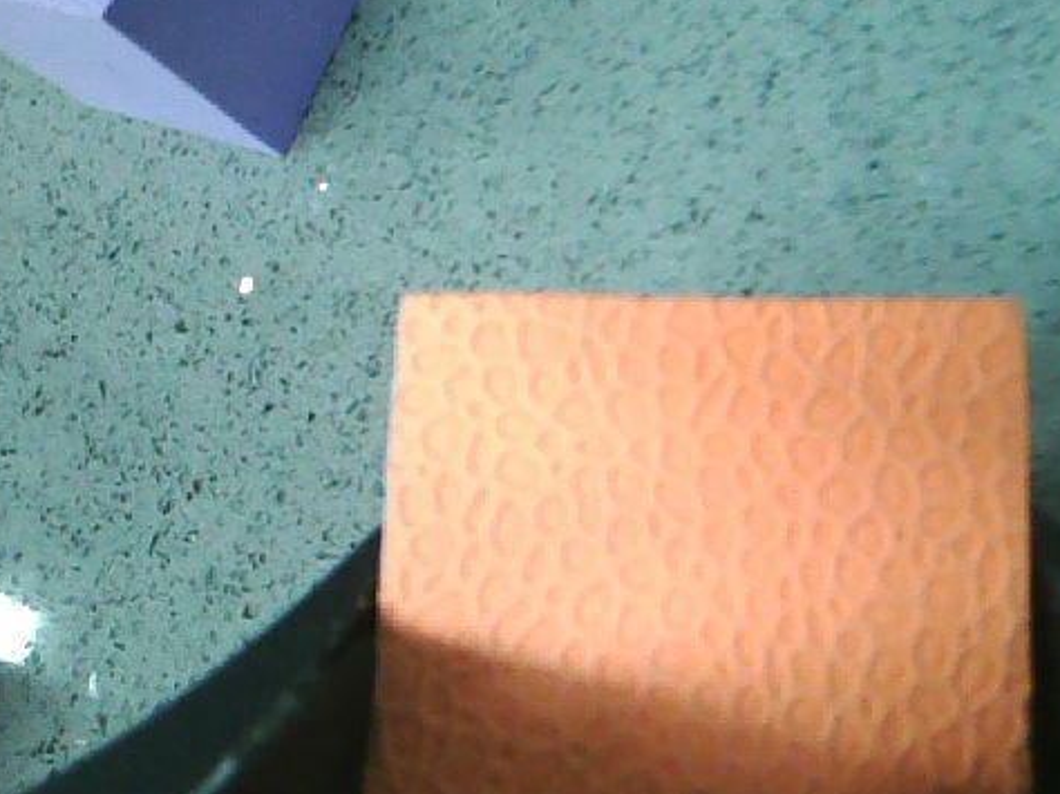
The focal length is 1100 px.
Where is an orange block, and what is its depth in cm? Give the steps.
Position in the image: (703, 593)
Opposite edges: (383, 570), (1027, 570)
Span in the image = 1027 - 383 = 644 px
Actual span: about 4.9 cm
Distance from the camera = focal length * actual span / span in the image = 1100 * 4.9 / 644 = 8.4 cm
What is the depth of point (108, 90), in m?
0.247
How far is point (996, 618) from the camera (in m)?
0.081
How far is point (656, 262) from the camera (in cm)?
22.3
